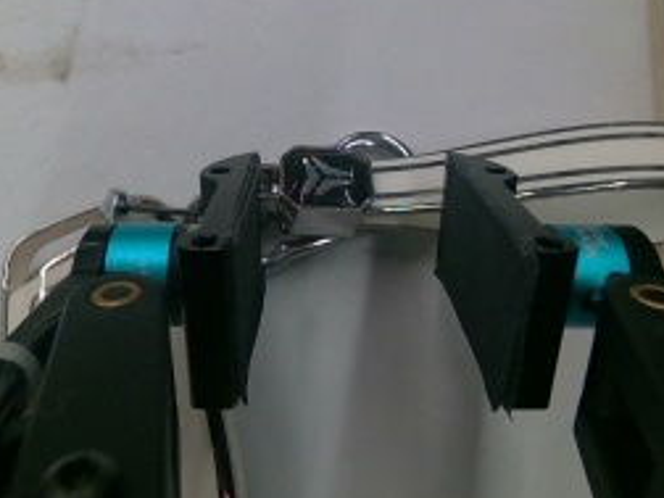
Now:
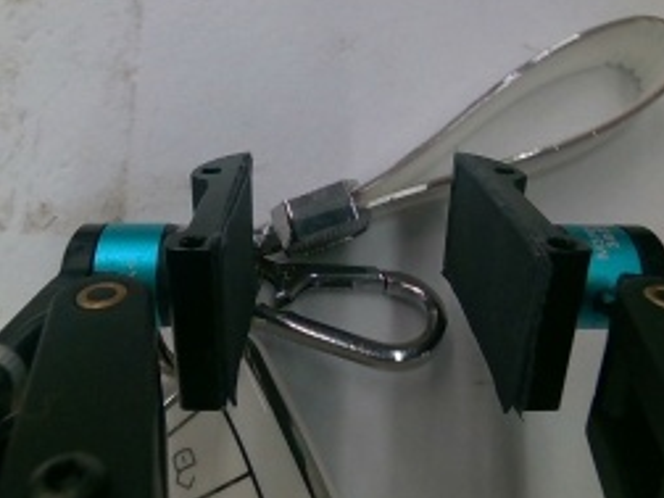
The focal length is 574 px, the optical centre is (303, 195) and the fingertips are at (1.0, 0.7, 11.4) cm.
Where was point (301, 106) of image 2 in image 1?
out of view
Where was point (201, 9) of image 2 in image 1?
out of view
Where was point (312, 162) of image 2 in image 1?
[253, 46]
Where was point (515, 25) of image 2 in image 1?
out of view
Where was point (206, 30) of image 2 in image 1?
out of view
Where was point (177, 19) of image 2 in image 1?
out of view
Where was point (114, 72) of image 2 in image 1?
out of view
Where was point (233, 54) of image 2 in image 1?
out of view
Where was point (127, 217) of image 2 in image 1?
[73, 75]
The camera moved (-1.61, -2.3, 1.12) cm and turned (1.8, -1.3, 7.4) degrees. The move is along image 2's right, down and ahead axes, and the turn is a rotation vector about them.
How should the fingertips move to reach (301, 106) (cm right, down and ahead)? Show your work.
In image 1: out of view, so can't triangulate
Depth ≈ 13.4 cm
Right of the camera = (x − centre x) × depth ÷ focal length = (301 − 303) × 13.4 ÷ 574 = 0.0 cm
Down from the camera = (y − centre y) × depth ÷ focal length = (106 − 195) × 13.4 ÷ 574 = -2.1 cm
Offset = (right, down, depth) − fingertips = (0.0, -2.1, 13.4) − (1.0, 0.7, 11.4) = (-1.0, -2.8, 2.0) cm
Is that point where the fingertips would close? no
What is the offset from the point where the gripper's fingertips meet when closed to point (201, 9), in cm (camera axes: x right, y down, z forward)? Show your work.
In image 1: out of view, so can't triangulate
Depth ≈ 14.5 cm
Right of the camera = (x − centre x) × depth ÷ focal length = (201 − 303) × 14.5 ÷ 574 = -2.6 cm
Down from the camera = (y − centre y) × depth ÷ focal length = (9 − 195) × 14.5 ÷ 574 = -4.7 cm
Offset = (right, down, depth) − fingertips = (-2.6, -4.7, 14.5) − (1.0, 0.7, 11.4) = (-3.6, -5.4, 3.1) cm
Is that point where the fingertips would close? no
